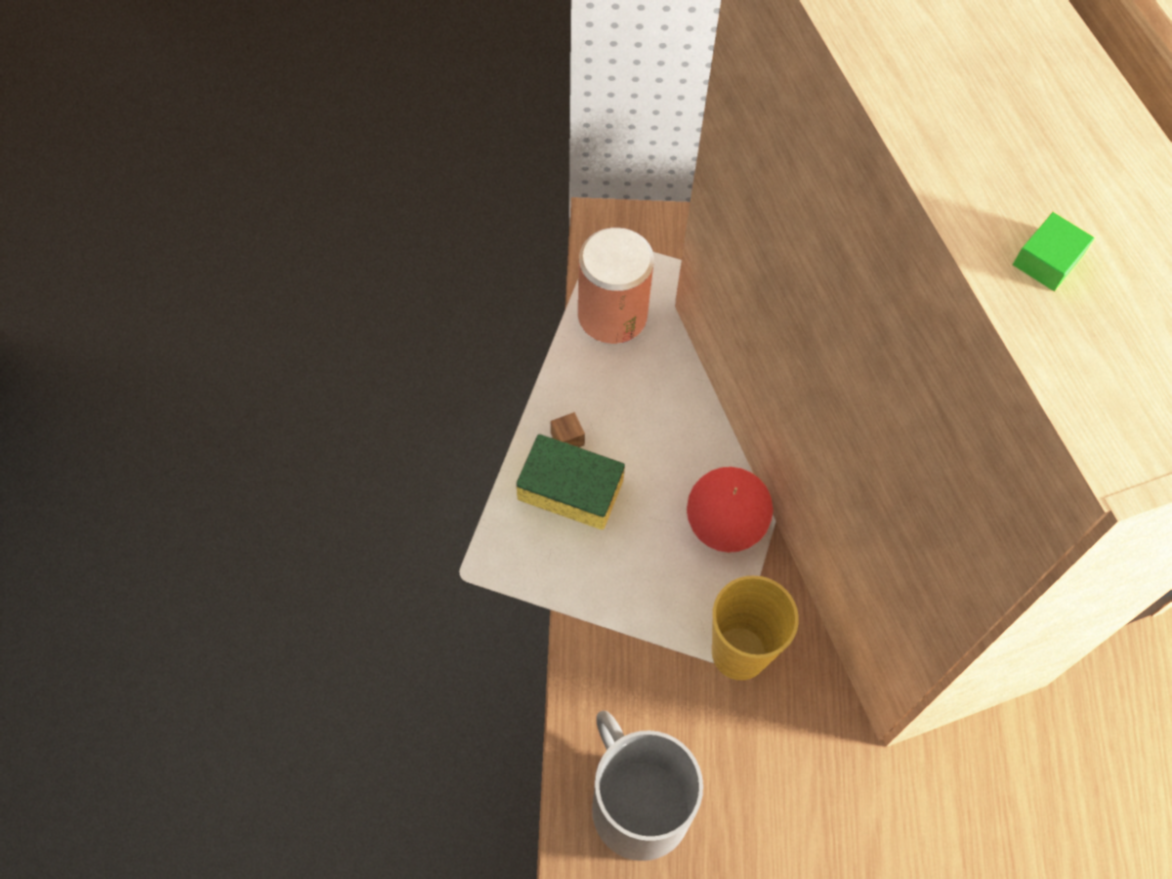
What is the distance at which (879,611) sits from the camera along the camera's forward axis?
3.385 feet

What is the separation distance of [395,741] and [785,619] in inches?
36.39

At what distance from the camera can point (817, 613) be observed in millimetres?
1187

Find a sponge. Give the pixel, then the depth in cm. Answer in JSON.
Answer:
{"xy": [570, 481], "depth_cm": 120.1}

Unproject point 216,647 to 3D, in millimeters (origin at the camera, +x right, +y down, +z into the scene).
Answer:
(-562, 316, 1907)

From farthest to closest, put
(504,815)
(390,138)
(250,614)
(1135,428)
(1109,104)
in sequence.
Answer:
(390,138) → (250,614) → (504,815) → (1109,104) → (1135,428)

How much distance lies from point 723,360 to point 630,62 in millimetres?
523

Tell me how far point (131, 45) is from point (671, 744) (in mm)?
1983

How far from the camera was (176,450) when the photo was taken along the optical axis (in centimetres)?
205.3

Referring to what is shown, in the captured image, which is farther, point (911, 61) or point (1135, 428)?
point (911, 61)

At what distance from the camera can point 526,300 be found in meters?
2.196

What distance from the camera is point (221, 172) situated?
2.307m

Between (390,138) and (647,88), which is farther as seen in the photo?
(390,138)

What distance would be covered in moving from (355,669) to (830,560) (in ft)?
3.279

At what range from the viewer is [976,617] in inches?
33.74

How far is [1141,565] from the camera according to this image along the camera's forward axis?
0.798 metres

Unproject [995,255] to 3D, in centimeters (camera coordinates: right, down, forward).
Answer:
(24.1, -10.8, 73.6)

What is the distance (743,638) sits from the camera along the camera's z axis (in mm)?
1171
